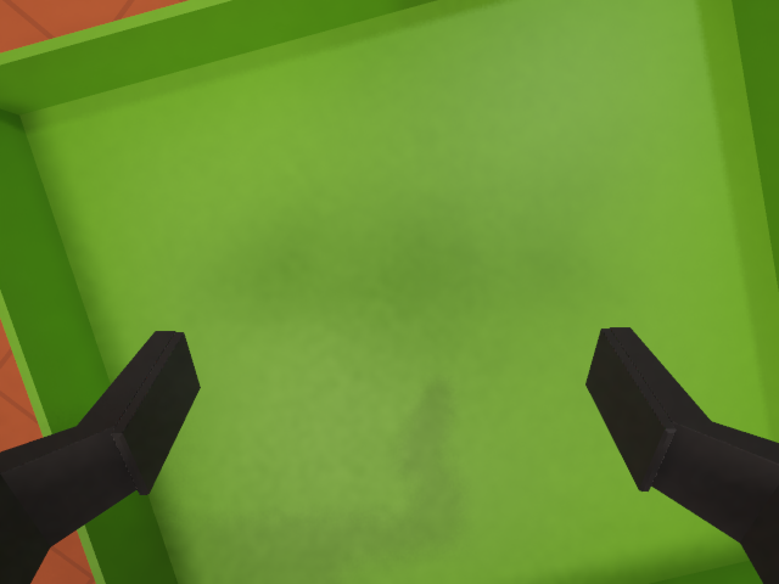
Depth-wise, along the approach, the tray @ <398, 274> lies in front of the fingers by 6.4 centimeters.
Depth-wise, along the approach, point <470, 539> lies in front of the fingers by 2.3 centimeters.
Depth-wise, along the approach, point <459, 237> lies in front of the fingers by 6.9 centimeters.
